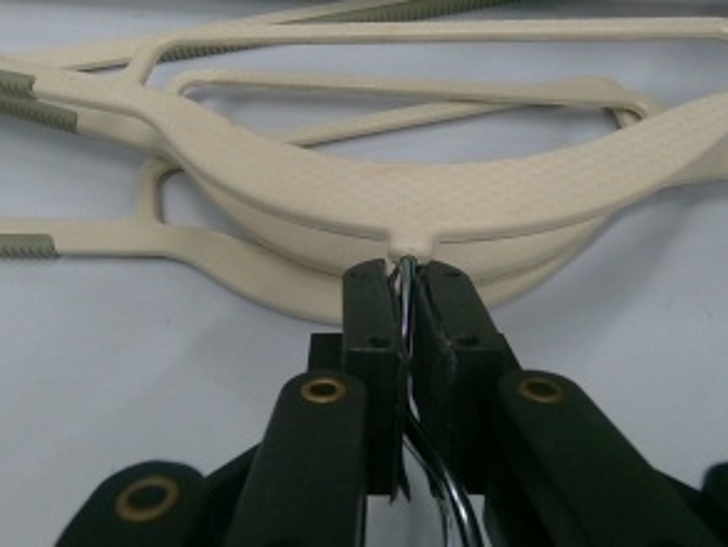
Measure the straight-line distance from point (234,135) to point (493,115). Measure in centimetres. A rough figure will do. Just the number.
Answer: 10
How far from the camera would you say point (510,192) is? Measure in centimetres. A rough figure will do. Just the number.
Answer: 9
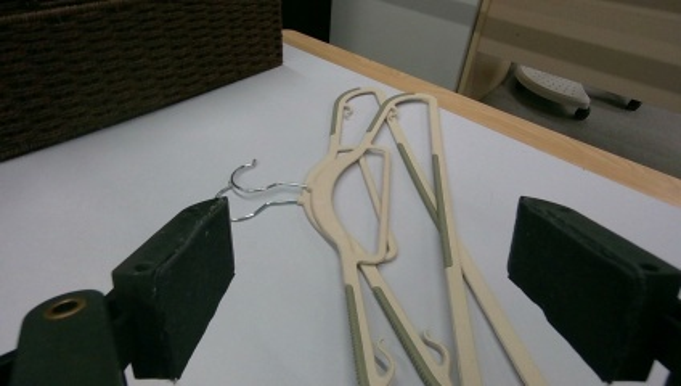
Measure the straight-line distance from point (222,161) to point (556,129). Measure in centimetres. A rough figure will do. Just the number.
Answer: 166
How far from the camera would you say point (630,47) is? Measure in centimetres. A rough figure will do. Just the number.
Answer: 109
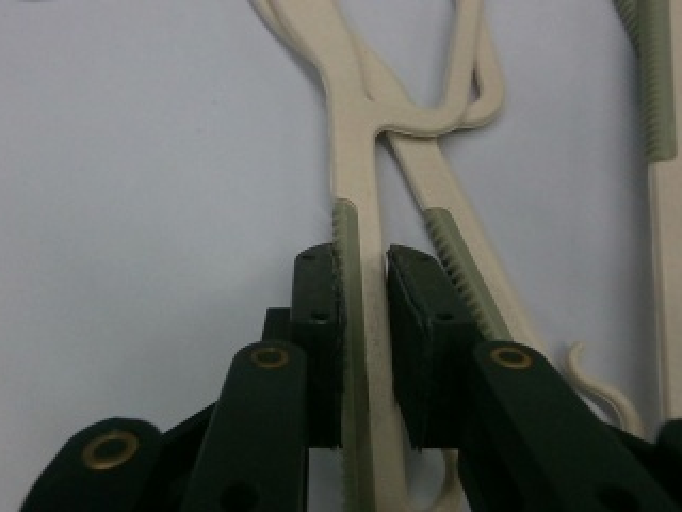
Measure the straight-line distance from point (305,376) to point (152,295). Measure in centimetres. A rough figure will do. Just the number.
Answer: 6
How far from the camera would you say point (152,295) is? Measure in centimetres. A rough figure will do. Just the number.
Answer: 11
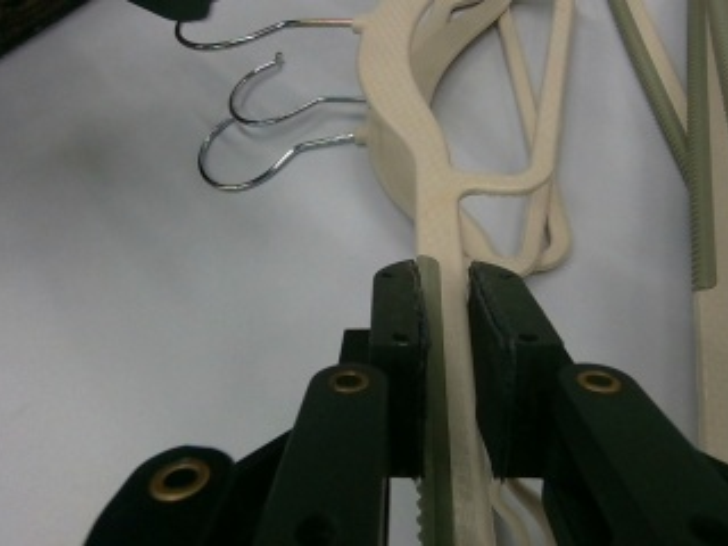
Measure the straight-line distance from point (321,64) to point (194,108). Measure in centimetres. A rough figure will do. Just the number.
Answer: 7
How far from the camera would you say point (317,367) is? Measure in centimetres. A rough figure will do. Just the number.
Answer: 17
